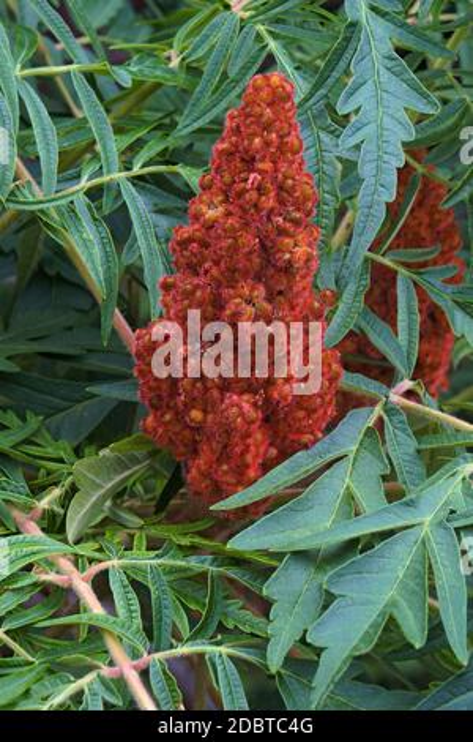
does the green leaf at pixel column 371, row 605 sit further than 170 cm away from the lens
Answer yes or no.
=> no
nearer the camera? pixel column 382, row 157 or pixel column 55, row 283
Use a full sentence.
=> When pixel column 382, row 157 and pixel column 55, row 283 are compared by distance to the camera, the closer is pixel column 382, row 157.
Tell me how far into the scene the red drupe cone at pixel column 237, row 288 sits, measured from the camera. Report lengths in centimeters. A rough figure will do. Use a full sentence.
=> Seen from the camera, the red drupe cone at pixel column 237, row 288 lies at a depth of 87 cm.
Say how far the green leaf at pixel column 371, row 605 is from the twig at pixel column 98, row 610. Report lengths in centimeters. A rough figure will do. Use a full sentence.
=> Going straight from the green leaf at pixel column 371, row 605 to the twig at pixel column 98, row 610 covers 11 cm.
